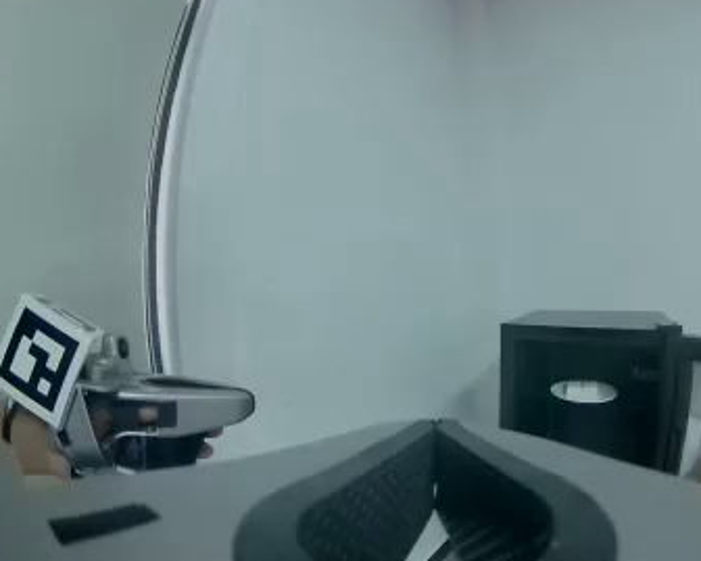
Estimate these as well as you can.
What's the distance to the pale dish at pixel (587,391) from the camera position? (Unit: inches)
21.5in.

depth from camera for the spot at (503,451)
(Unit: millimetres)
75mm.

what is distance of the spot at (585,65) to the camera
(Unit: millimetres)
809mm.

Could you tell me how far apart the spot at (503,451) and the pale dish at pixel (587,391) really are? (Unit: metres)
0.695m.

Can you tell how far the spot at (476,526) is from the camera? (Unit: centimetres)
7.4cm.

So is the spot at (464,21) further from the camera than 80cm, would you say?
Yes.

